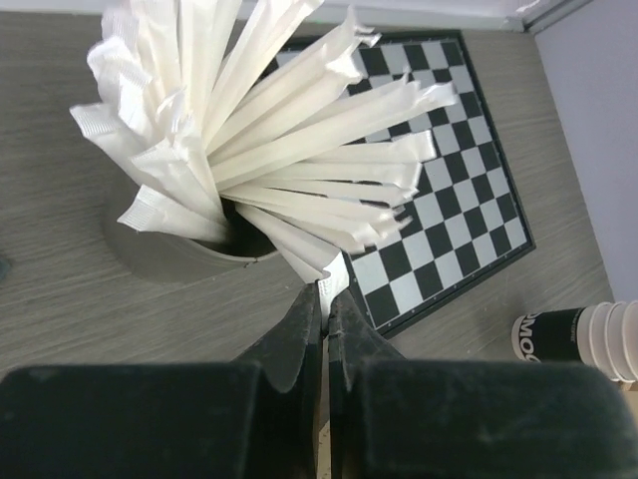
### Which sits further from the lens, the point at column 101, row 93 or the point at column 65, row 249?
the point at column 65, row 249

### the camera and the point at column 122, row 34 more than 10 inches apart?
nope

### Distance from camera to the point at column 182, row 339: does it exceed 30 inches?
nope

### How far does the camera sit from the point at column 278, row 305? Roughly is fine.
Around 16 inches.

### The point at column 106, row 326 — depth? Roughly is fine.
13 inches, roughly.

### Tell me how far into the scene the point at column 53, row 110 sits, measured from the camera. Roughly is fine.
I'd estimate 13 inches.

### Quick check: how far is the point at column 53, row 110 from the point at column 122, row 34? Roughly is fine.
Roughly 9 inches.

